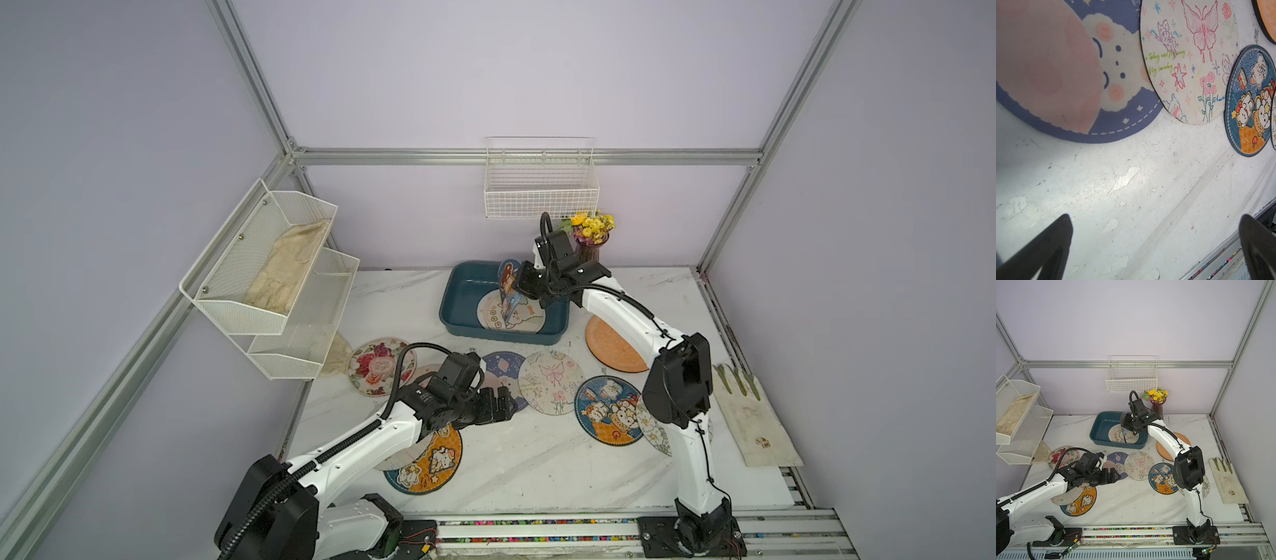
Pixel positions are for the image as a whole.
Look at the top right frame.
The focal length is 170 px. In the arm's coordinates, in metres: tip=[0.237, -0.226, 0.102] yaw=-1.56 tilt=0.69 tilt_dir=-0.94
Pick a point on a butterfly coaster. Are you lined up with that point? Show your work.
Butterfly coaster: at (1191, 53)
Spot straight below the gripper: (1111, 177)
Error right in the picture ≈ 0.100 m
Error up in the picture ≈ 0.127 m
Picture right, in the arm's axes = (cos(yaw), sin(yaw)) = (cos(-1.56), sin(-1.56)) = (0.011, -1.000)
Picture up, in the arm's axes = (-sin(yaw), cos(yaw)) = (1.000, 0.011)
Move = error right × picture right + error up × picture up = 0.100 × (0.011, -1.000) + 0.127 × (1.000, 0.011) = (0.128, -0.099) m
Target = tip + move = (0.237, -0.226) + (0.128, -0.099) = (0.365, -0.325) m
Distance to move = √(0.128² + (-0.099)²) = 0.162 m
Lined up (within 0.02 m)? 0.162 ≥ 0.02, so no
